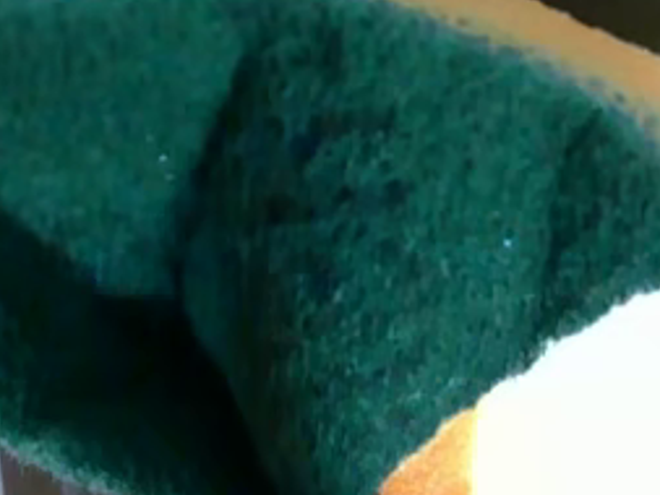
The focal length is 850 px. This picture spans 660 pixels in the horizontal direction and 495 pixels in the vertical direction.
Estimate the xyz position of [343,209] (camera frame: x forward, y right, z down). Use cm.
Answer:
(7.2, 0.1, -0.3)

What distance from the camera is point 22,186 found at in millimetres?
75

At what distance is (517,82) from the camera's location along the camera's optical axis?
0.231 feet

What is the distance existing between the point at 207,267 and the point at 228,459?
0.019 m

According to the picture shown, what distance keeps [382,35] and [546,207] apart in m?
0.020

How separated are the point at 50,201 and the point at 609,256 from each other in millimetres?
49

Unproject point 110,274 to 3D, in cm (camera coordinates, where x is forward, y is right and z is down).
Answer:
(8.0, -2.1, 0.3)

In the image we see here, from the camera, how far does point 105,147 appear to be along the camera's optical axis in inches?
2.91

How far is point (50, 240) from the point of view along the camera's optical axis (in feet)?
0.254

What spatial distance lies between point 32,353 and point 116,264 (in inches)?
0.45

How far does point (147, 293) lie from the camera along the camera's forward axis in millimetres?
82

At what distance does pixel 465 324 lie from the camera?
2.97 inches

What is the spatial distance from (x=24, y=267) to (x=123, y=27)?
0.080ft

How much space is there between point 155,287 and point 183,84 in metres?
0.020

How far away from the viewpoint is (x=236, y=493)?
81mm

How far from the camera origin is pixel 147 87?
72mm

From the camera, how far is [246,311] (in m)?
0.077

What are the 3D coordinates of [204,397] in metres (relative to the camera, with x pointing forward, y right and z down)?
(0.084, -0.012, 0.015)
